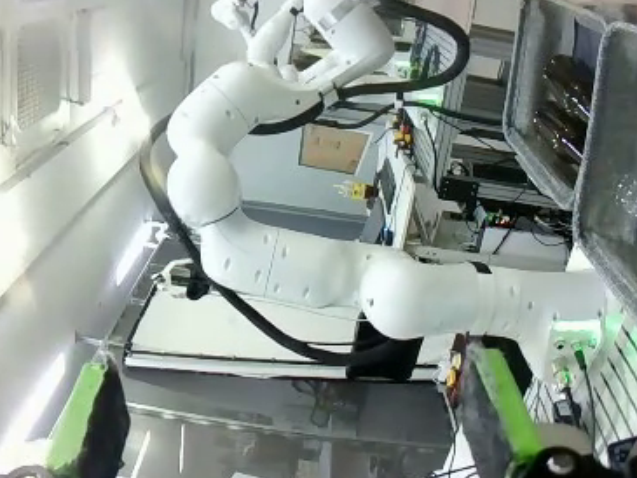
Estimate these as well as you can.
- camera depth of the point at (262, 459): 3.65 m
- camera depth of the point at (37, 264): 3.13 m
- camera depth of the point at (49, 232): 3.18 m
